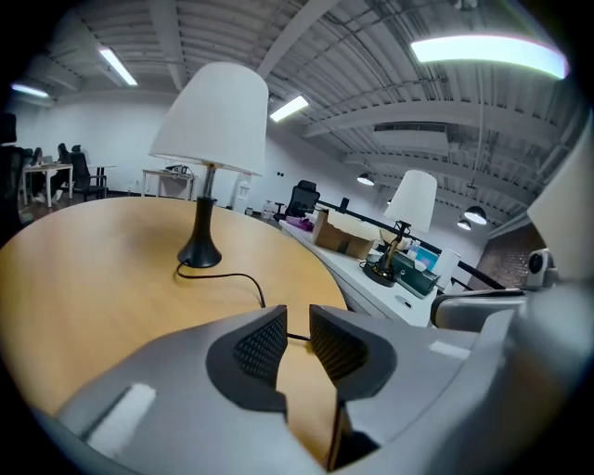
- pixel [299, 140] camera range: 3.68 meters.
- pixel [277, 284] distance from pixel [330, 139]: 4.93 meters.
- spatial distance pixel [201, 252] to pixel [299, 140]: 4.49 meters.
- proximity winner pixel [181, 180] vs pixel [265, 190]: Pixel [181, 180].
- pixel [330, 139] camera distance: 3.87 meters.
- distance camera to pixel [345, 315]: 0.08 meters.
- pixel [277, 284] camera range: 0.29 meters.
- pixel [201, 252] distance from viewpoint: 0.26 meters.
